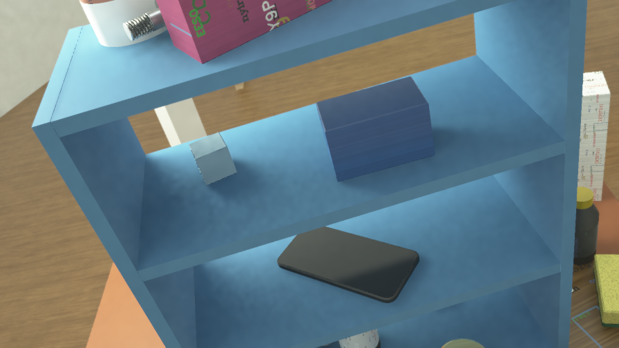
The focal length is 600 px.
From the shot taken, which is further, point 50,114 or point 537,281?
point 537,281

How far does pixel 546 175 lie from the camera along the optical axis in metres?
0.594

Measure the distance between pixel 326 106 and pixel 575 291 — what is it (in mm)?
473

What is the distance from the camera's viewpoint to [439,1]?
44.0cm

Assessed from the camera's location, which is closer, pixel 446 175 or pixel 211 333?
pixel 446 175

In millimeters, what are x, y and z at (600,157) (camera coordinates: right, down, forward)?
(425, -25, 869)

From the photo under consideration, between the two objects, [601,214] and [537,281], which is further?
[601,214]

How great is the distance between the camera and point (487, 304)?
31.33 inches

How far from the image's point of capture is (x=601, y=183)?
0.897m

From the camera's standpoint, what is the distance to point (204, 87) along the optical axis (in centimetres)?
43.7

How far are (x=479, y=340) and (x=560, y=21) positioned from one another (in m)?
0.436

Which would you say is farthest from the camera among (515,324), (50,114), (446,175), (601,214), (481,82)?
(601,214)

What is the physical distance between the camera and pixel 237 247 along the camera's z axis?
53.0 centimetres

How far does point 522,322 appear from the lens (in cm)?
76.3

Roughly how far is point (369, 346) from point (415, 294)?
0.153m

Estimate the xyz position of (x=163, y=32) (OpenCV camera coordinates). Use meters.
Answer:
(-0.128, -0.123, 0.520)

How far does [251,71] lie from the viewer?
1.433 ft

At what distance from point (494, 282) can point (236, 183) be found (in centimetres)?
28.8

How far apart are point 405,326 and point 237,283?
24.3cm

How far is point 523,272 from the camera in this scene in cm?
62.6

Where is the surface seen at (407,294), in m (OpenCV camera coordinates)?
(0.105, 0.129, 0.638)

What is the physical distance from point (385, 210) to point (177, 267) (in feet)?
1.013

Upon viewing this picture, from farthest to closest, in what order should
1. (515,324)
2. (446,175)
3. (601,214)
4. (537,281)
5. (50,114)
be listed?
(601,214) → (515,324) → (537,281) → (446,175) → (50,114)
